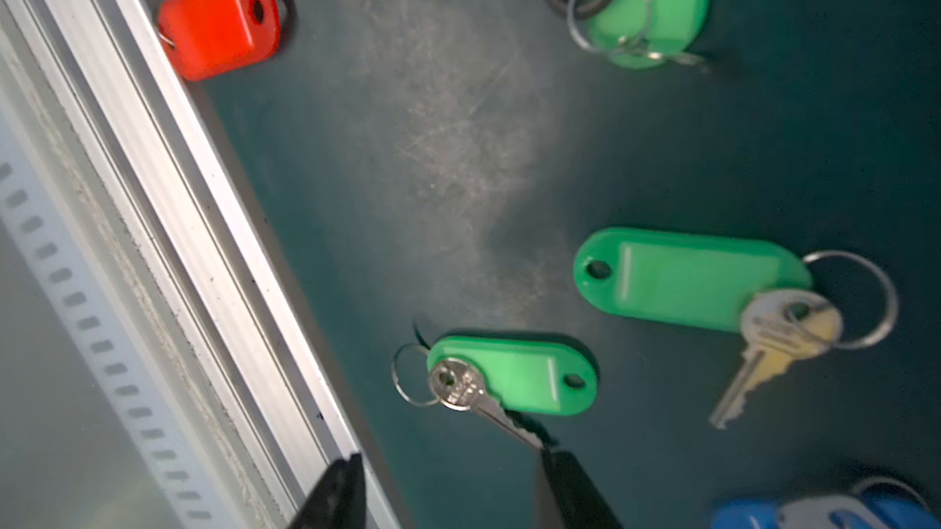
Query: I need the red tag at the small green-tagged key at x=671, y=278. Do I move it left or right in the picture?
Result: right
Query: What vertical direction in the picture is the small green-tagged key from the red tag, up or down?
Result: down
